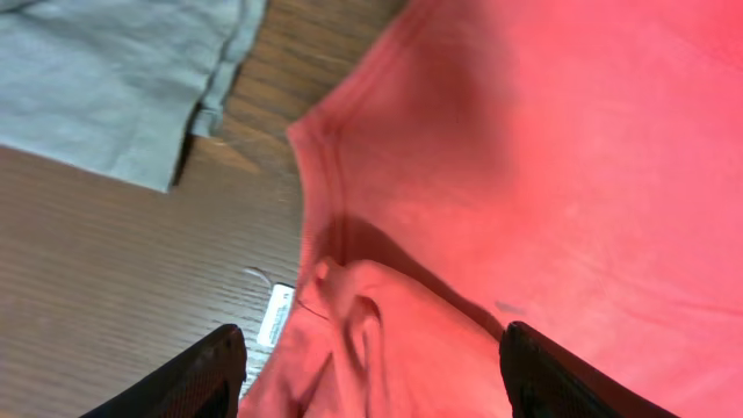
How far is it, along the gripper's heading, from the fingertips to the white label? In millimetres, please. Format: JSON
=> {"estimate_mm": 85}
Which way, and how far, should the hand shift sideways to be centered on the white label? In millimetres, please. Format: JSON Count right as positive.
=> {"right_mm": -47}
